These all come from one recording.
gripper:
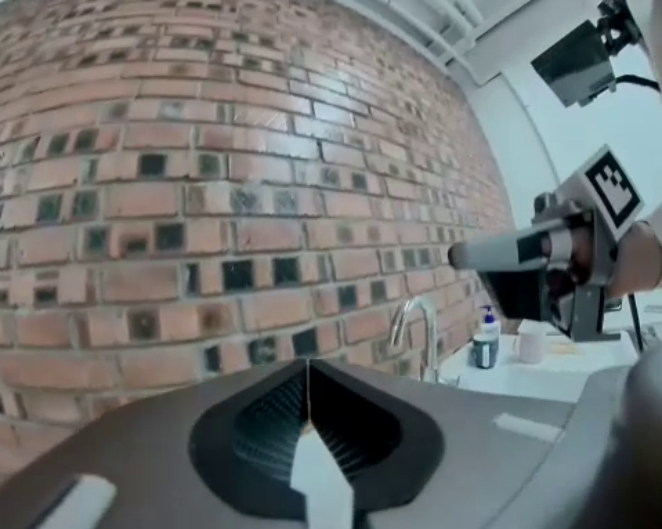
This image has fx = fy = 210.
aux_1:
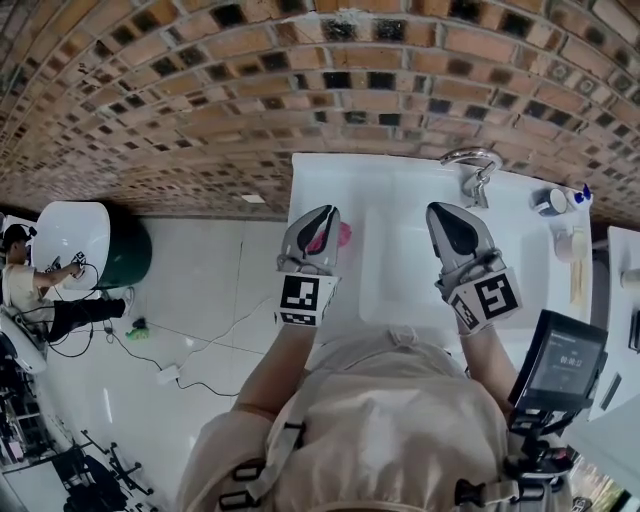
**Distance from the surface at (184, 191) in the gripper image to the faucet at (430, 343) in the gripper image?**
I get 52.3 centimetres.

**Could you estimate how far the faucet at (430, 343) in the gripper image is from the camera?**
Approximately 40.0 centimetres.

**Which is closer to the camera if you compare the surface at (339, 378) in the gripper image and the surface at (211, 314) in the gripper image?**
Closer: the surface at (339, 378) in the gripper image

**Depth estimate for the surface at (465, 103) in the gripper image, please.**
About 117.3 centimetres.

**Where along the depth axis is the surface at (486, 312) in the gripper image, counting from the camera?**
The camera is 73.5 centimetres from the surface at (486, 312) in the gripper image.

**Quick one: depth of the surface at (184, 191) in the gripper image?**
Roughly 25.9 centimetres from the viewpoint.

